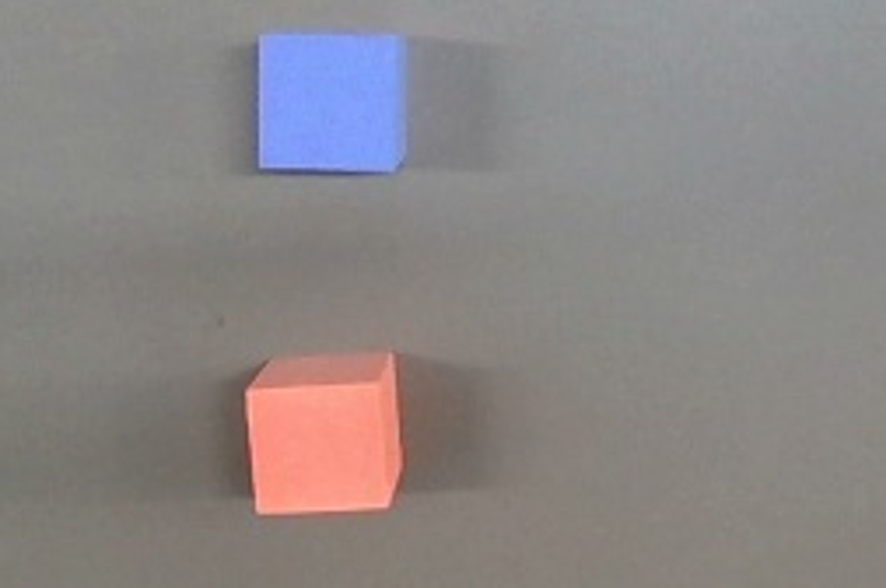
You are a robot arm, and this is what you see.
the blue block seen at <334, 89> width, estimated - 6.4 cm.
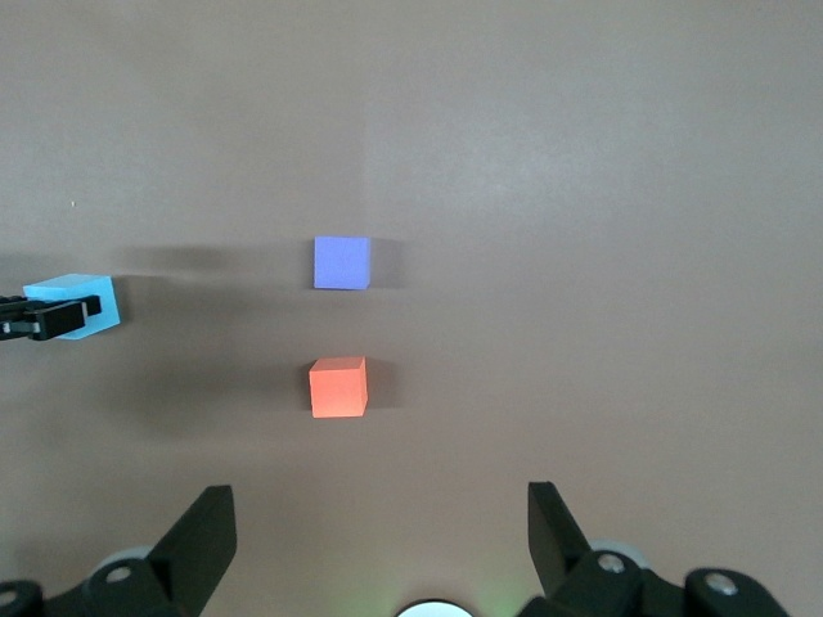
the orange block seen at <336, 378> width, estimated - 6.8 cm.
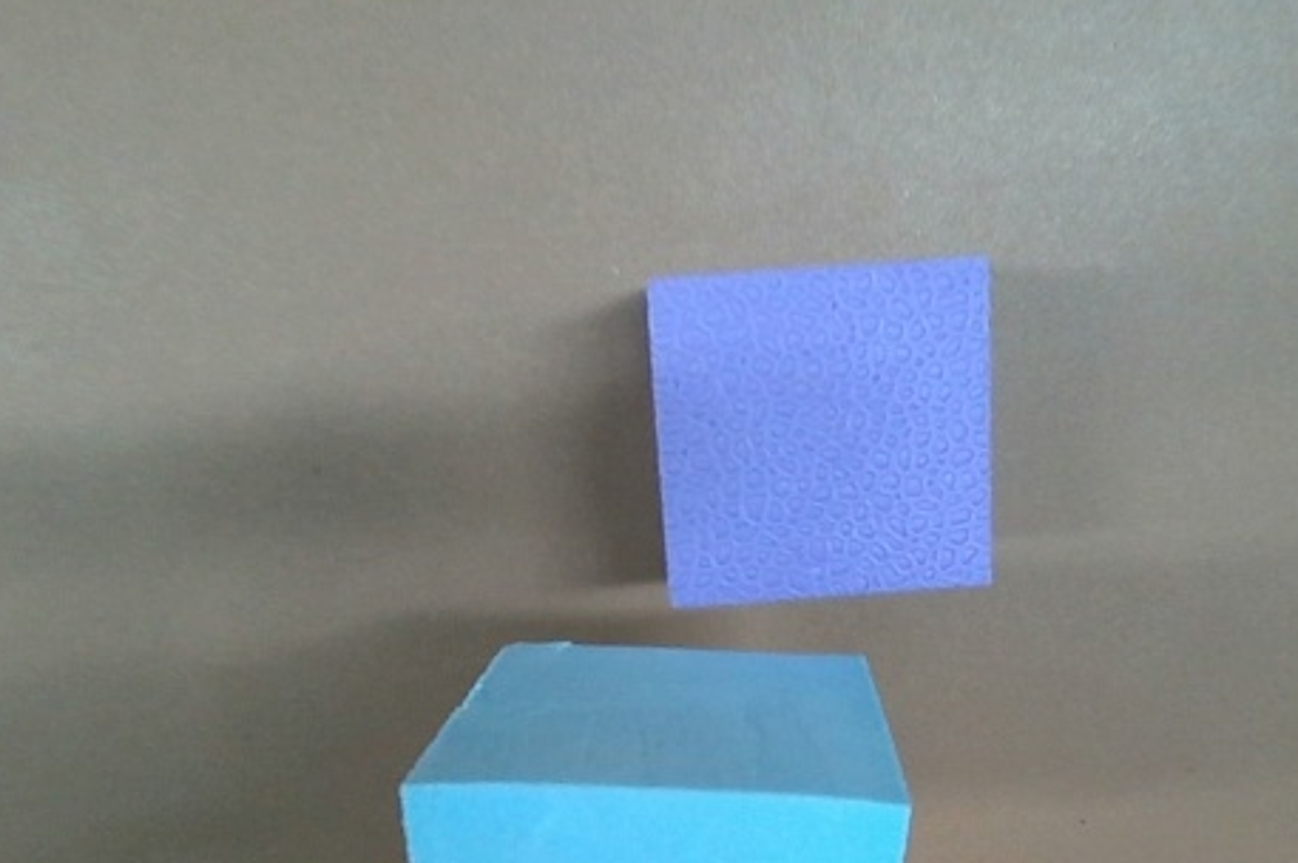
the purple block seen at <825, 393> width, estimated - 5.9 cm.
